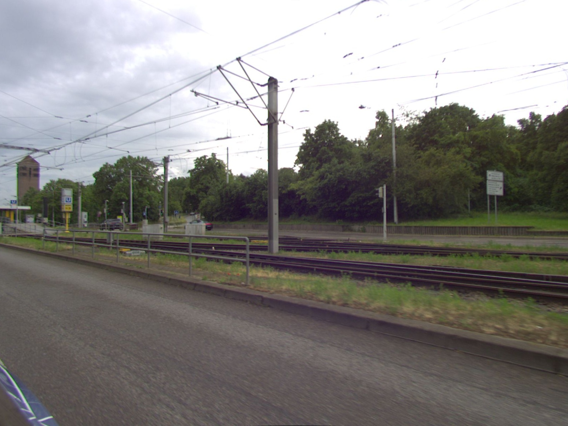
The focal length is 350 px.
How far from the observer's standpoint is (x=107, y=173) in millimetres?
80924

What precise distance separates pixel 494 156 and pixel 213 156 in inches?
1700

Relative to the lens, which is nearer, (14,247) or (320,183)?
(14,247)

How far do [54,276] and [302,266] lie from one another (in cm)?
671

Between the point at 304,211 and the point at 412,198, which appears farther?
the point at 304,211

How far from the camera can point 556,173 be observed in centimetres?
2767

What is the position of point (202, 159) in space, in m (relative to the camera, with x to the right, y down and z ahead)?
(-14.18, -9.12, 62.15)

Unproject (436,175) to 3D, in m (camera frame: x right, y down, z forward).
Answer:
(12.93, -3.04, 29.40)

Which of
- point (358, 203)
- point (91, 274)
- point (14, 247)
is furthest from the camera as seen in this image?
point (358, 203)

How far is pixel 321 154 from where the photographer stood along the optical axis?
48063mm

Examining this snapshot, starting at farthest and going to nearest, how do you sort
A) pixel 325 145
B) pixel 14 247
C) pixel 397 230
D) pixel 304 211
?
pixel 325 145, pixel 304 211, pixel 397 230, pixel 14 247

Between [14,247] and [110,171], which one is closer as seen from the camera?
[14,247]

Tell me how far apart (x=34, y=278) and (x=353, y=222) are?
29480 mm

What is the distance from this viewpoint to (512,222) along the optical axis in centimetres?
2570

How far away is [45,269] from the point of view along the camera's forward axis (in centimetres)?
1115

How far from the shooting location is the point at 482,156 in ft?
137

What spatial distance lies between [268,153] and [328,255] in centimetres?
491

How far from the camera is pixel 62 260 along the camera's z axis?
13069mm

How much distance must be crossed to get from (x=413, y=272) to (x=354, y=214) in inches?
1002

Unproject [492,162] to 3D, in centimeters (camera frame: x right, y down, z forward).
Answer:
(2561, -600, 4255)

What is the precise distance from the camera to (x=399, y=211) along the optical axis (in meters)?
33.3

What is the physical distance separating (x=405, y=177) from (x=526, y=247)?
1651 centimetres

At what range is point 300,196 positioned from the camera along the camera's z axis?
39.8 m
